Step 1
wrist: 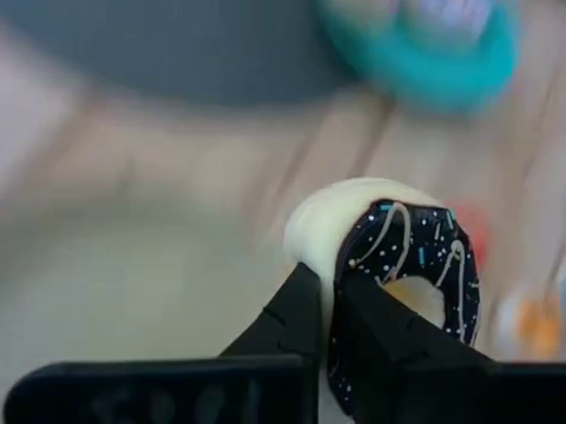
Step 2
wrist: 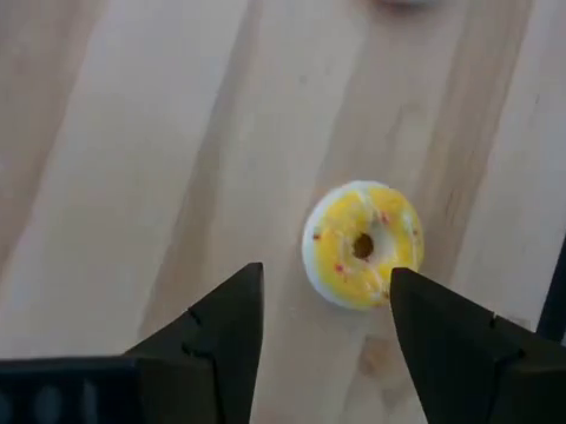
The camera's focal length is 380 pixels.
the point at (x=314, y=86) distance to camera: 16.3 centimetres
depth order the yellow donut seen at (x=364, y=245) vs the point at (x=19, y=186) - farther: the yellow donut seen at (x=364, y=245)
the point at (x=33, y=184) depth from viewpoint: 13.3 centimetres
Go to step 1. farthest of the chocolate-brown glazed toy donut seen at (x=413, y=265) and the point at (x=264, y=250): the point at (x=264, y=250)
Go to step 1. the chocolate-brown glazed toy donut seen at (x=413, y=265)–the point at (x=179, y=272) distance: 16.2 centimetres
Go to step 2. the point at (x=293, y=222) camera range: 16.5 centimetres
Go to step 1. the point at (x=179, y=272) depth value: 23.1 centimetres
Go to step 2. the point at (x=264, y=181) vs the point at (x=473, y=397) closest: the point at (x=473, y=397)
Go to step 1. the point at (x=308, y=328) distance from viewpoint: 6.8 centimetres
